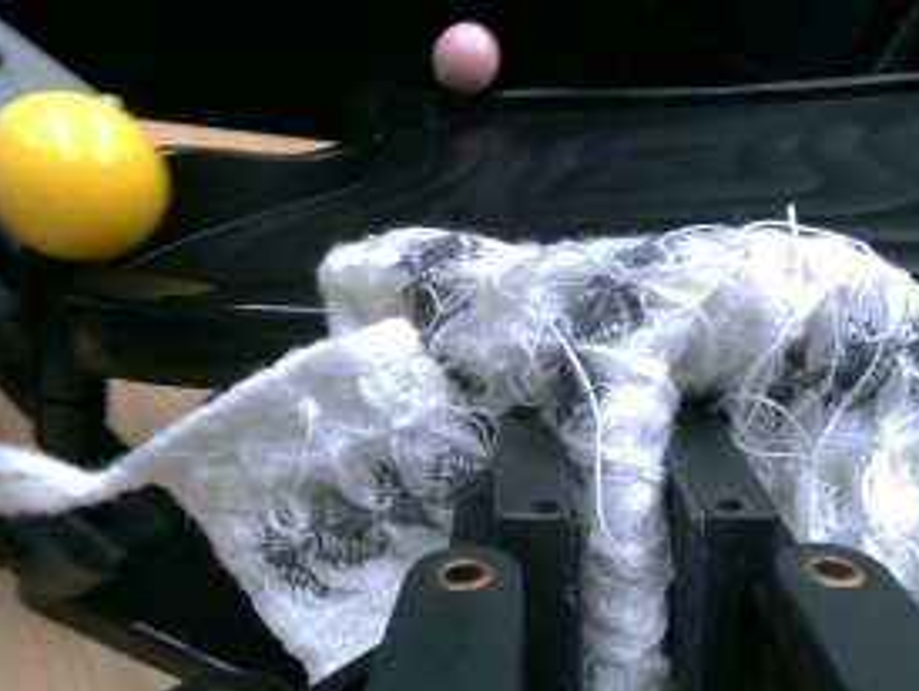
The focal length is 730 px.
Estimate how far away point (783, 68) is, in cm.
125.9
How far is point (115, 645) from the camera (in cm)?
20.3
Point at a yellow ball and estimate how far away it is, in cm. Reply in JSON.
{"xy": [72, 172], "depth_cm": 14.2}
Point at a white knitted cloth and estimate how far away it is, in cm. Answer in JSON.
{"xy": [887, 404], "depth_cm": 9.6}
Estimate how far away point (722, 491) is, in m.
0.078
